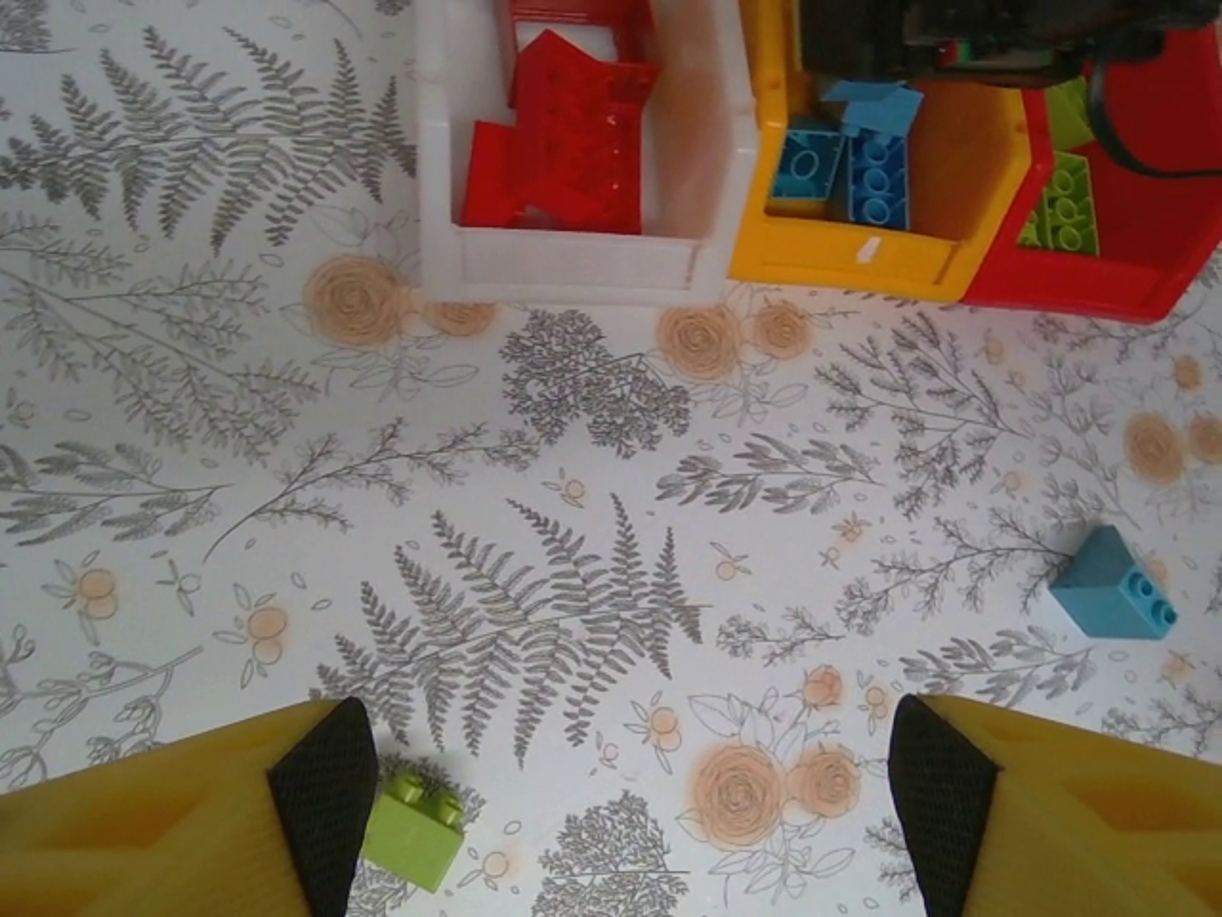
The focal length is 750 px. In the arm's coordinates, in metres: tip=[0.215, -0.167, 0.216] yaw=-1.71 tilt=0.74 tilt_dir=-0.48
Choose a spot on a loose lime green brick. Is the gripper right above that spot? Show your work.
Loose lime green brick: at (415, 824)
Where the gripper would land: (476, 669)
Gap right in the picture ≈ -0.022 m
Gap up in the picture ≈ -0.047 m
Picture right, in the arm's axes = (cos(yaw), sin(yaw)) = (cos(-1.71), sin(-1.71)) = (-0.139, -0.990)
Picture up, in the arm's axes = (-sin(yaw), cos(yaw)) = (0.990, -0.139)
Move = gap right × picture right + gap up × picture up = -0.022 × (-0.139, -0.990) + (-0.047) × (0.990, -0.139) = (-0.043, 0.028) m
Goal = tip + move = (0.215, -0.167) + (-0.043, 0.028) = (0.172, -0.139) m
Length of the move = √((-0.043)² + 0.028²) = 0.051 m
Lined up (within 0.02 m)? 0.051 ≥ 0.02, so no
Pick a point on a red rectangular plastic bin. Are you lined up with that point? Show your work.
Red rectangular plastic bin: at (1098, 293)
Where the gripper would land: (476, 669)
Gap right in the picture ≈ 0.287 m
Gap up in the picture ≈ 0.169 m
Picture right, in the arm's axes = (cos(yaw), sin(yaw)) = (cos(-1.71), sin(-1.71)) = (-0.139, -0.990)
Picture up, in the arm's axes = (-sin(yaw), cos(yaw)) = (0.990, -0.139)
Move = gap right × picture right + gap up × picture up = 0.287 × (-0.139, -0.990) + 0.169 × (0.990, -0.139) = (0.127, -0.308) m
Goal = tip + move = (0.215, -0.167) + (0.127, -0.308) = (0.342, -0.475) m
Length of the move = √(0.127² + (-0.308)²) = 0.333 m
Lined up (within 0.02 m)? 0.333 ≥ 0.02, so no
